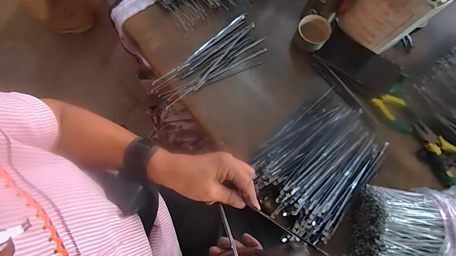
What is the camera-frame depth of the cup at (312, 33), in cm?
50.0
